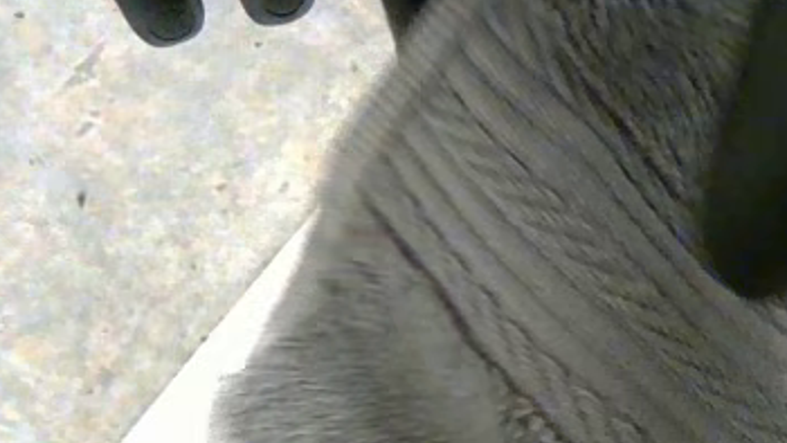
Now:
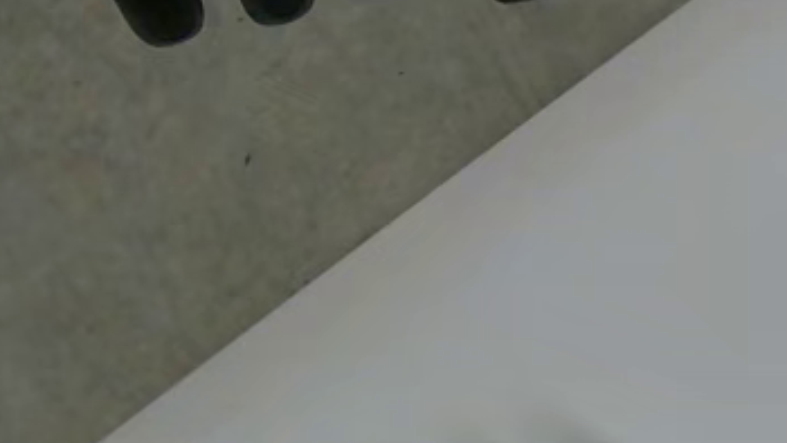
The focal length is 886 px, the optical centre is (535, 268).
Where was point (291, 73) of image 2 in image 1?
[110, 72]
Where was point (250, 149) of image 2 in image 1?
[82, 184]
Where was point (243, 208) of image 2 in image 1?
[93, 262]
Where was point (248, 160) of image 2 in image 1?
[82, 199]
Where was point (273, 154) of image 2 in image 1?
[114, 183]
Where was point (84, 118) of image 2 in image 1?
out of view
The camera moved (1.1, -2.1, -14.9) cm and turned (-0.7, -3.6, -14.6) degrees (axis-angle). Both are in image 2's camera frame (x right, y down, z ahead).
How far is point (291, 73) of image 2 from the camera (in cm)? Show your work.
Same point in image 1: (110, 72)
Lens distortion: small
With the camera's turn undone = (110, 72) rotated by (0.7, 3.6, 14.6) degrees = (237, -26)
Disparity in y = -26 - 73 = -99 px
Pixels from centre = -26 - 268 = -294 px
Depth = (focal length × move down - pixels from centre × move ahead) / disparity = (886 × (-2.1) - (-294) × (-14.9)) / (-99) = (-1860.6 - 4380.6) / (-99) = -6241.2 / (-99) = 63.0 cm
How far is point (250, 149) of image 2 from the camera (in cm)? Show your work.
Same point in image 1: (82, 184)
Lens distortion: small
With the camera's turn undone = (82, 184) rotated by (0.7, 3.6, 14.6) degrees = (185, 74)
Disparity in y = 74 - 149 = -75 px
Pixels from centre = 74 - 268 = -194 px
Depth = (focal length × move down - pixels from centre × move ahead) / disparity = (886 × (-2.1) - (-194) × (-14.9)) / (-75) = (-1860.6 - 2890.6) / (-75) = -4751.2 / (-75) = 63.3 cm
